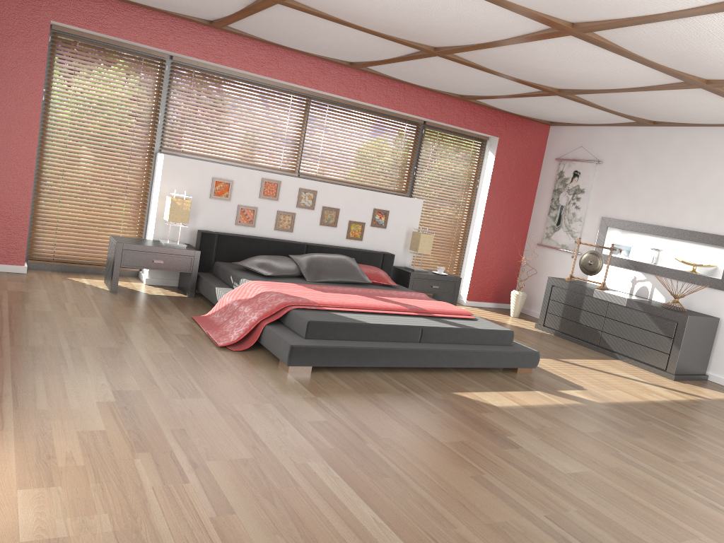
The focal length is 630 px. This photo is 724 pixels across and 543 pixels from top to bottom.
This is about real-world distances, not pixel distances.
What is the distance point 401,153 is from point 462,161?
0.89 m

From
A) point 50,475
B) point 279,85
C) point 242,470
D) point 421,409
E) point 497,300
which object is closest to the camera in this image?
point 50,475

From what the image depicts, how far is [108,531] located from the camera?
6.56 ft

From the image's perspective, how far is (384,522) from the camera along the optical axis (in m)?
2.35

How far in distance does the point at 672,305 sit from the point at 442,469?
4331 millimetres

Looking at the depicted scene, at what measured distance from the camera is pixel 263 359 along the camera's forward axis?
4116mm

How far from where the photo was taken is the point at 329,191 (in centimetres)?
651

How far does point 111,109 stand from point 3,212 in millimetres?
1266

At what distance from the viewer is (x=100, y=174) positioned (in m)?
5.68

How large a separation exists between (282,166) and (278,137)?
0.30 meters

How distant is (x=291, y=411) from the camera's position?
3.29m

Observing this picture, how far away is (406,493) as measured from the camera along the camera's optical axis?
8.56 ft

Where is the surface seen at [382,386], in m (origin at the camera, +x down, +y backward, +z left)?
(0.73, -3.99, -0.13)

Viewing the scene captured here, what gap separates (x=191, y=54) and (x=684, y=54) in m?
4.01

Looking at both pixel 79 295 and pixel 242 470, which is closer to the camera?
pixel 242 470

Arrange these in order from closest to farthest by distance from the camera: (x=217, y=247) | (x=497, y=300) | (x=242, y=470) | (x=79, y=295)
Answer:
(x=242, y=470) → (x=79, y=295) → (x=217, y=247) → (x=497, y=300)

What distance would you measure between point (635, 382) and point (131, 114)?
5.03 m

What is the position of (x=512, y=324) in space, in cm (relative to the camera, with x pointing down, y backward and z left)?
(60, -709, -171)

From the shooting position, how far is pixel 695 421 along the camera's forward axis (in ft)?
14.7

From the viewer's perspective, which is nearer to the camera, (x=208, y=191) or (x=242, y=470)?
(x=242, y=470)

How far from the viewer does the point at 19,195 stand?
17.1ft

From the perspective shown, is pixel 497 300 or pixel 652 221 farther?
pixel 497 300

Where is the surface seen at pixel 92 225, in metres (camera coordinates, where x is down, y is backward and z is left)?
(-0.42, -5.71, 2.45)
